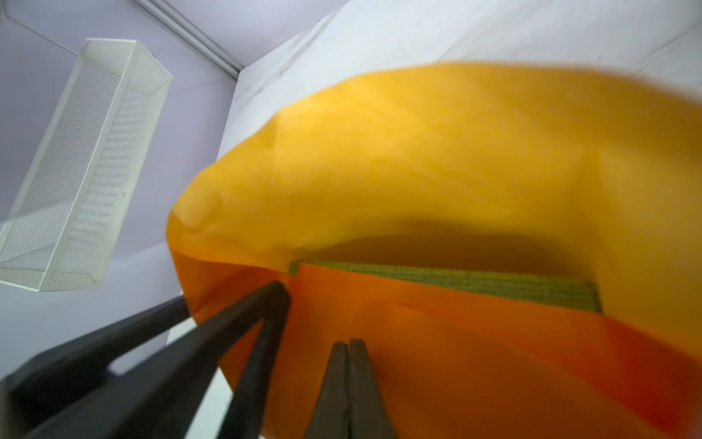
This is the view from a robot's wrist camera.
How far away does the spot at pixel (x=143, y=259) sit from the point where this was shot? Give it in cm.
48.0

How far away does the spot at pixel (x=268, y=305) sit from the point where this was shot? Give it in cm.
10.4

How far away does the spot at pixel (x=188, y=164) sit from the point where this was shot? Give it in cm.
53.7

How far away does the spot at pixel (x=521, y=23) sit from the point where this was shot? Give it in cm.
22.6

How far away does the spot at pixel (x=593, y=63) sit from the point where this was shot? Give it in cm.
18.7

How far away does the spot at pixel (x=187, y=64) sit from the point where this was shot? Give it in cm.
53.6

